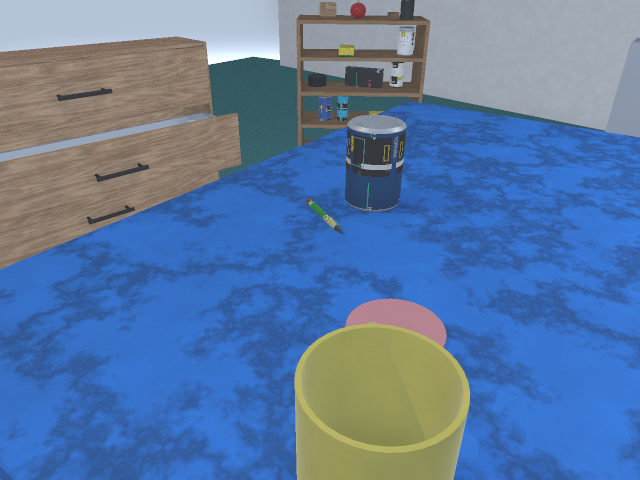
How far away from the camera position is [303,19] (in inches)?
87.42

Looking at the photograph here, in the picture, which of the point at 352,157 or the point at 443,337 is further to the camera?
the point at 352,157

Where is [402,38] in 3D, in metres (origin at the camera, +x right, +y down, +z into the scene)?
(0.385, -0.940, 2.297)

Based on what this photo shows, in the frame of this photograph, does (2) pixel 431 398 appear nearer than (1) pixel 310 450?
No

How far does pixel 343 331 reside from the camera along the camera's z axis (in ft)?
0.874

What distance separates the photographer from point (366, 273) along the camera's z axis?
0.513 meters

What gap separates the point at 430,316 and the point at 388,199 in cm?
22.6

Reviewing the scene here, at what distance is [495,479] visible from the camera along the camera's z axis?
30.7 centimetres

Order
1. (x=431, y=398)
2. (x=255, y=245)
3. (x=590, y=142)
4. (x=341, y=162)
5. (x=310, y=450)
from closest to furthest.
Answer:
(x=310, y=450) < (x=431, y=398) < (x=255, y=245) < (x=341, y=162) < (x=590, y=142)

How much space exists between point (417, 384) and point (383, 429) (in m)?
0.050

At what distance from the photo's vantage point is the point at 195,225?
1.985 feet

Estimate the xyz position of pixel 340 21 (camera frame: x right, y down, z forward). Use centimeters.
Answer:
(9.2, -97.8, 220.4)

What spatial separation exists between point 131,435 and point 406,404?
0.187 m

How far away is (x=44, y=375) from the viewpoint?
382 mm

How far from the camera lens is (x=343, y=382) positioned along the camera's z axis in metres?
0.285

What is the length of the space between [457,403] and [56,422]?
27.4cm

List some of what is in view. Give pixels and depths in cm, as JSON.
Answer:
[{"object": "mug", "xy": [378, 406], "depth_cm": 29.8}]

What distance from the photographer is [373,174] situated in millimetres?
613
